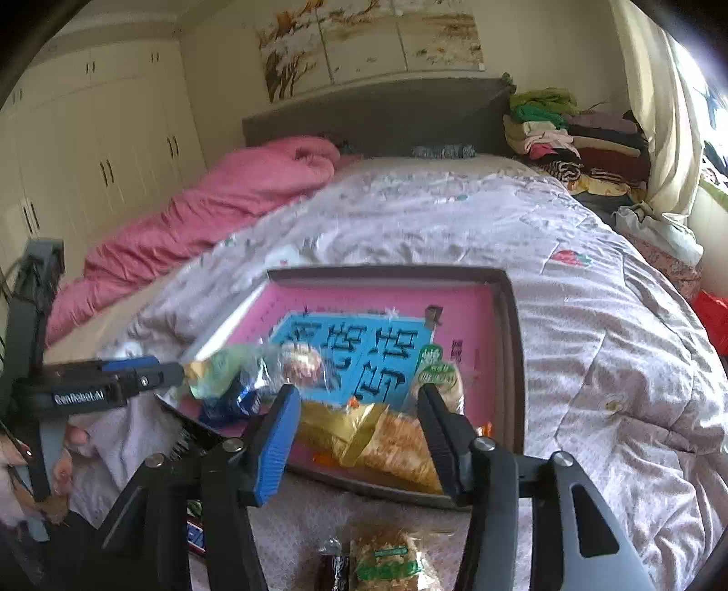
Query: With the spot at pixel (x=523, y=461) as zero, what's the depth of the spot at pixel (x=554, y=139)? Report lengths in millimeters.
Result: About 935 mm
Query: With the spot at pixel (x=544, y=387) as zero, what's the depth of the spot at pixel (x=177, y=143)? Report lengths in millimeters.
Result: About 1738 mm
Query: From where this photo was taken, how far away is the spot at pixel (x=227, y=471)? Report lengths in millimeters.
Result: About 63 mm
Query: Is the spot at pixel (x=419, y=317) further away from the camera than the spot at pixel (x=571, y=148)?
Result: No
